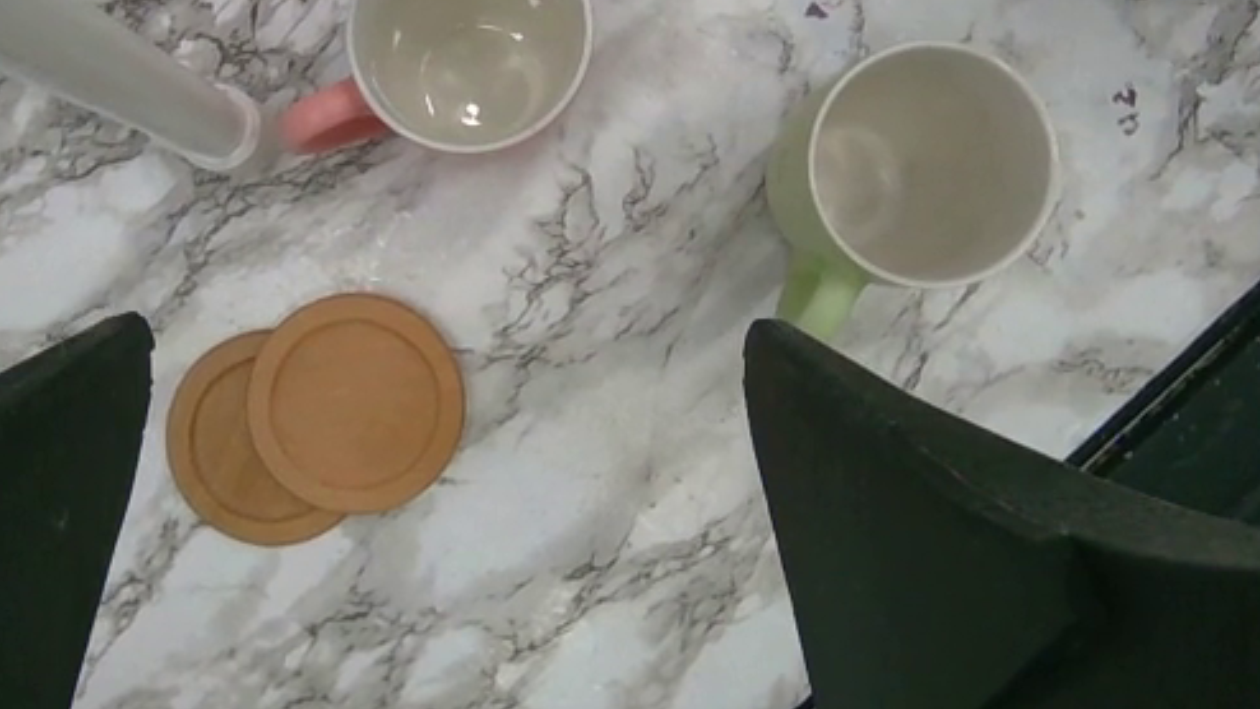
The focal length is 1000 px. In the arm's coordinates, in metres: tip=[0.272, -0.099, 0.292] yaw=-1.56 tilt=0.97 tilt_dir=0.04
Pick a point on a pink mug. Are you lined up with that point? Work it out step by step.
Pink mug: pixel (468, 26)
Spot straight below the gripper: (498, 326)
Error right in the picture ≈ -0.012 m
Error up in the picture ≈ 0.123 m
Picture right, in the arm's axes = (cos(yaw), sin(yaw)) = (cos(-1.56), sin(-1.56)) = (0.011, -1.000)
Picture up, in the arm's axes = (-sin(yaw), cos(yaw)) = (1.000, 0.011)
Move = error right × picture right + error up × picture up = -0.012 × (0.011, -1.000) + 0.123 × (1.000, 0.011) = (0.123, 0.013) m
New position = tip + move = (0.272, -0.099) + (0.123, 0.013) = (0.395, -0.086) m
Distance to move = √(0.123² + 0.013²) = 0.124 m
Lined up (within 0.02 m)? 0.124 ≥ 0.02, so no
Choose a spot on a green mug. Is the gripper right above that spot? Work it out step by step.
Green mug: pixel (916, 172)
Spot straight below the gripper: (498, 326)
Error right in the picture ≈ 0.170 m
Error up in the picture ≈ 0.061 m
Picture right, in the arm's axes = (cos(yaw), sin(yaw)) = (cos(-1.56), sin(-1.56)) = (0.011, -1.000)
Picture up, in the arm's axes = (-sin(yaw), cos(yaw)) = (1.000, 0.011)
Move = error right × picture right + error up × picture up = 0.170 × (0.011, -1.000) + 0.061 × (1.000, 0.011) = (0.063, -0.169) m
New position = tip + move = (0.272, -0.099) + (0.063, -0.169) = (0.335, -0.268) m
Distance to move = √(0.063² + (-0.169)²) = 0.180 m
Lined up (within 0.02 m)? 0.180 ≥ 0.02, so no
